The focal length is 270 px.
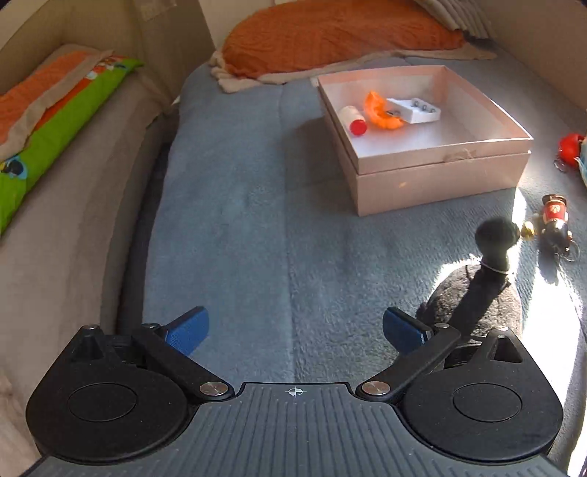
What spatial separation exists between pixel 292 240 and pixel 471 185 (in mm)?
184

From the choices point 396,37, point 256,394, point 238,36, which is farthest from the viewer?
point 238,36

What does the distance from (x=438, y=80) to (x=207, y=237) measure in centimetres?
37.8

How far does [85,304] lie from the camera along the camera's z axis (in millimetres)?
449

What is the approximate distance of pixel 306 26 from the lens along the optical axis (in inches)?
19.45

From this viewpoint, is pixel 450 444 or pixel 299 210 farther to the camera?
pixel 299 210

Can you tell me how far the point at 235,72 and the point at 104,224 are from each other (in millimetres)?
492

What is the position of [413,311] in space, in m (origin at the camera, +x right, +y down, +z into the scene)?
(0.088, 0.051, 0.189)

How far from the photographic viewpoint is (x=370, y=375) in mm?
169

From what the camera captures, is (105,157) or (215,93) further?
(105,157)

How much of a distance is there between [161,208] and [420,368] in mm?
331

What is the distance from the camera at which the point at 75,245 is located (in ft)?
1.517

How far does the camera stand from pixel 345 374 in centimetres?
17.3

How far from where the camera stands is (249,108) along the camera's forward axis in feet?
1.422

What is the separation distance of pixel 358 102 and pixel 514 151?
0.223 metres

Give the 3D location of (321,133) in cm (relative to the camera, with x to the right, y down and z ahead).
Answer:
(3.4, -14.5, 34.0)

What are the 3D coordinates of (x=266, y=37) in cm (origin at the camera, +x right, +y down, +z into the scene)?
(-6.7, -47.2, 50.2)

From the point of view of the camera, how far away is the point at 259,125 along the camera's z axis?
1.259 ft

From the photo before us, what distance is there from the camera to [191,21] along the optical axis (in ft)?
2.691

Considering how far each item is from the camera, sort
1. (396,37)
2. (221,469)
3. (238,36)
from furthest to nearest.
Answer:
(238,36)
(396,37)
(221,469)

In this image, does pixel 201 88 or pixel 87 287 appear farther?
pixel 201 88

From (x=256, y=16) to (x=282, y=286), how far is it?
2.501 feet

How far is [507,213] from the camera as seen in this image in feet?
0.712
